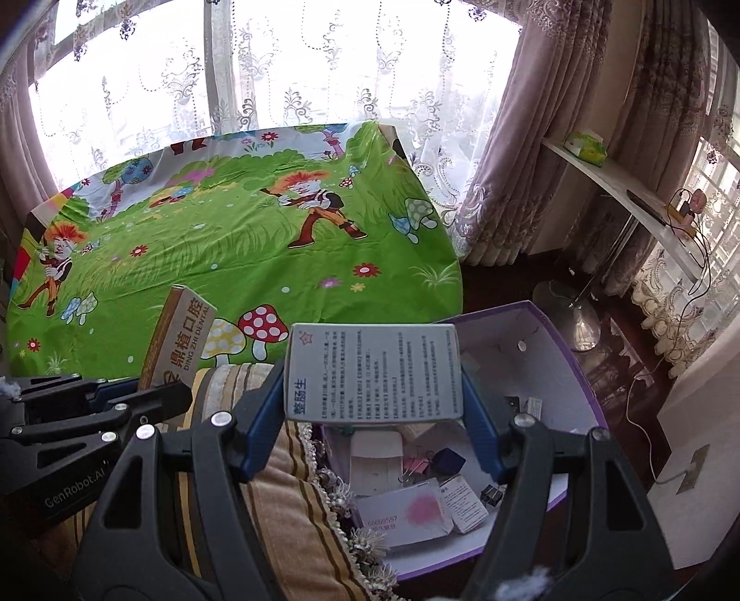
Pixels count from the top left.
The distance separating the white box @ <374, 370> and the green cloth @ <231, 241> is roughly 38.1 cm.
The distance separating the purple bin @ <555, 351> and the spot at <509, 371> is roughly 9.7 cm.
The distance separating the spot at <367, 505> and the spot at <421, 294> is roughly 26.0 cm.
The distance separating the spot at <453, 357> and the spot at <589, 238> is roughly 162.1 cm.
The distance separating the spot at <618, 308> and the spot at <144, 289> is roughly 191.6 cm.
Of the two, the purple bin @ <555, 351> and the white box @ <374, 370>, the one nearest the camera is the white box.
